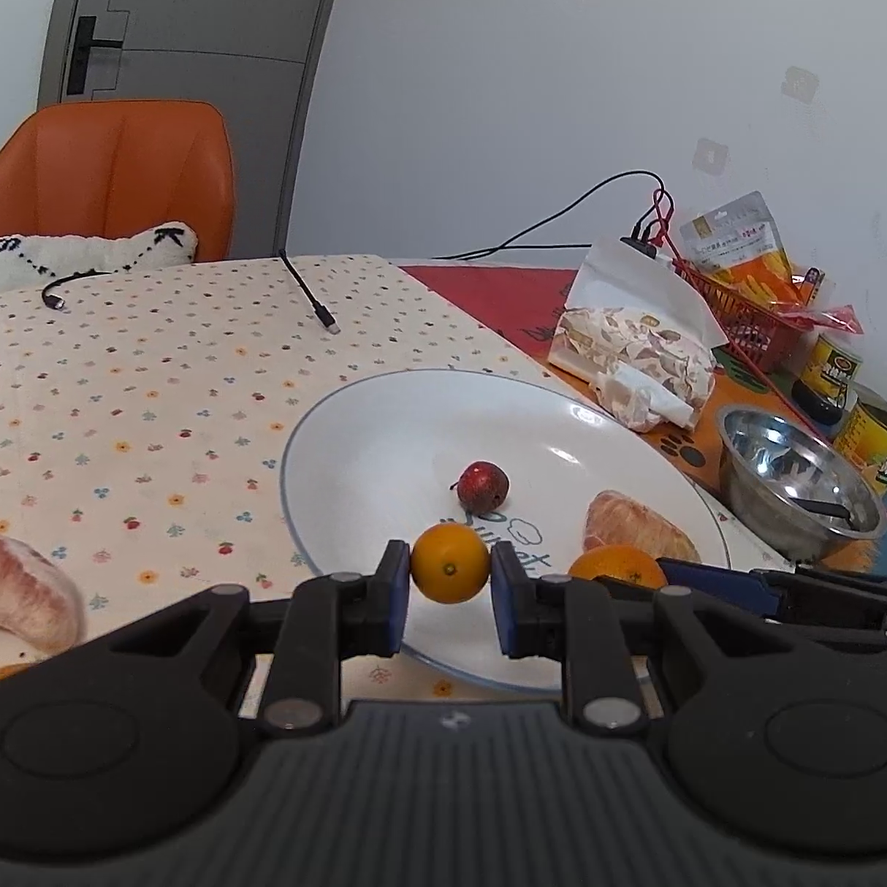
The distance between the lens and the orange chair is 68.1 centimetres.
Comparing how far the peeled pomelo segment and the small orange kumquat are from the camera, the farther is the peeled pomelo segment.
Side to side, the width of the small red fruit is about 2.6 centimetres.
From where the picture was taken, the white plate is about 24.8 centimetres away.
